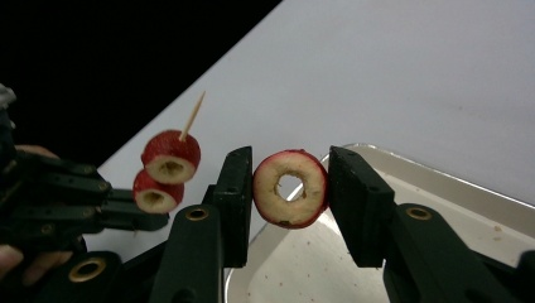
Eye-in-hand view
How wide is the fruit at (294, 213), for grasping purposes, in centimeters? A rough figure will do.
about 2 cm
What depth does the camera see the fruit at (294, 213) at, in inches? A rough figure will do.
about 3 in
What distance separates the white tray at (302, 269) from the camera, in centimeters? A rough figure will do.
about 18 cm
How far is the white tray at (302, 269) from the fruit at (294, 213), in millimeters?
about 117 mm
